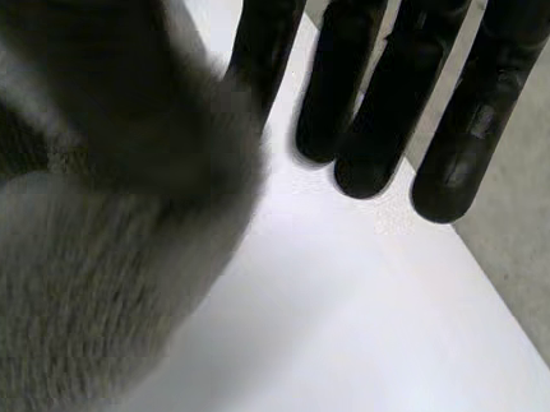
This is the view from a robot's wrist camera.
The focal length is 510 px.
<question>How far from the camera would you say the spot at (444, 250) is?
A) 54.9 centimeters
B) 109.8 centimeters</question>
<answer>A</answer>
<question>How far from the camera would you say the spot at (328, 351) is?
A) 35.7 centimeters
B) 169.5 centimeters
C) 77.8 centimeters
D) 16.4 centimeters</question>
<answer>A</answer>
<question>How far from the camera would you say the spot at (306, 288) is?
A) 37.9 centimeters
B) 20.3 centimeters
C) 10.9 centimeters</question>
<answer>A</answer>
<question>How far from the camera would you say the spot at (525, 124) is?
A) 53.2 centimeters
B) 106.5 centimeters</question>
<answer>A</answer>
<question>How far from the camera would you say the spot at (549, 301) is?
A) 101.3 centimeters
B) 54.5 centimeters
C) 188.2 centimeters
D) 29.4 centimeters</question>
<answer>B</answer>
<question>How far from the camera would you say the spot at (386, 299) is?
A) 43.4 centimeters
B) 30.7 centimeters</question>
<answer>A</answer>
